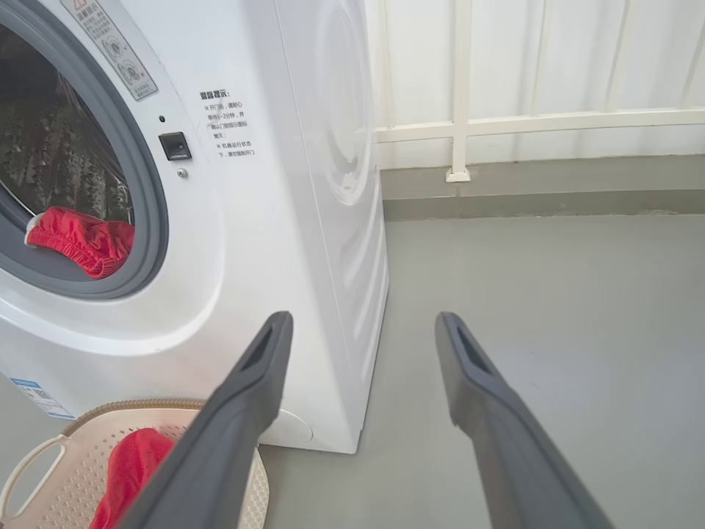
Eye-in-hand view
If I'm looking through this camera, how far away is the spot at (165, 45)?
0.224m
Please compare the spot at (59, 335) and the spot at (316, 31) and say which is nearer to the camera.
the spot at (316, 31)
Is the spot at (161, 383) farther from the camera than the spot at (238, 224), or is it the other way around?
the spot at (161, 383)
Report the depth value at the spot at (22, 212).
0.447m
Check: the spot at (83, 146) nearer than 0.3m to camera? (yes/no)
no
